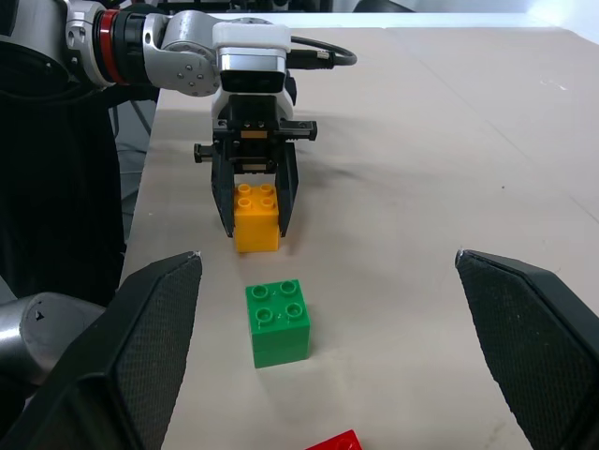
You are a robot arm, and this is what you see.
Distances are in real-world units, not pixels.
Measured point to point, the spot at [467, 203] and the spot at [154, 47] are 28.3 cm apart.
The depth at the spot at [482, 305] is 8.8 cm.
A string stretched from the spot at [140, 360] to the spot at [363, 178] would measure 29.3 cm.
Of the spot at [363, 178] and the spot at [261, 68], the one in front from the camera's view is the spot at [261, 68].
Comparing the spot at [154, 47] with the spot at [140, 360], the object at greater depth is the spot at [154, 47].
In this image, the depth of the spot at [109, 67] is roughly 29.4 cm.
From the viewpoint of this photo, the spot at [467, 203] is 31.4 cm away.
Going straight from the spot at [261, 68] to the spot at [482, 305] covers 18.5 cm.
